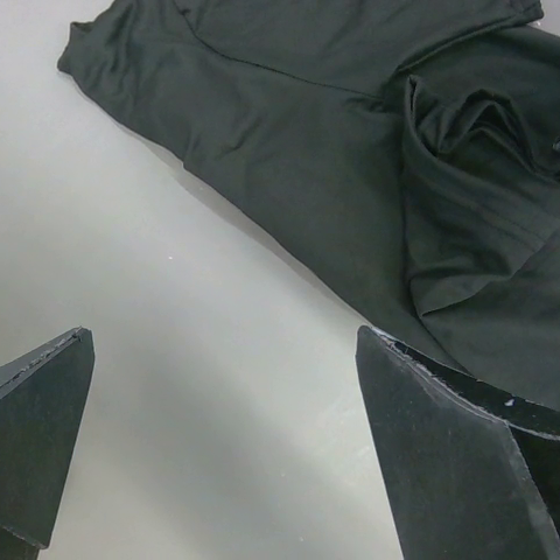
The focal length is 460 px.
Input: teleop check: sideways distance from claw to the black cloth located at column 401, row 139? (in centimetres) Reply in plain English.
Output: 10.8cm right or so.
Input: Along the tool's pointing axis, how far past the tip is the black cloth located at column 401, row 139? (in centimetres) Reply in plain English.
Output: About 16.2cm along the axis.
